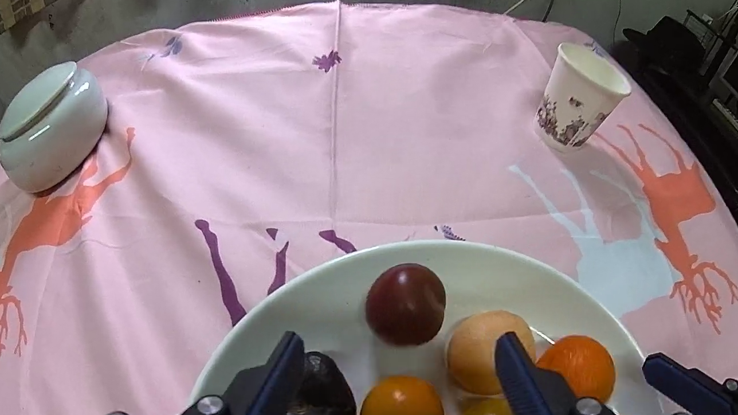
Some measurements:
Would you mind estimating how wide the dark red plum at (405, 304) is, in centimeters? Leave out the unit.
3.9
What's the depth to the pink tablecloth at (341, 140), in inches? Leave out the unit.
10.5
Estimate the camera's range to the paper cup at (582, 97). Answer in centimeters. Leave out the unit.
23.8
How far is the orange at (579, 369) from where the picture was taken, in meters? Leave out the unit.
0.144
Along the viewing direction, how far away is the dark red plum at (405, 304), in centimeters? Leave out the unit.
15.8
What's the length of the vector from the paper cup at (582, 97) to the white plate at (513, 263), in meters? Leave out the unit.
0.162
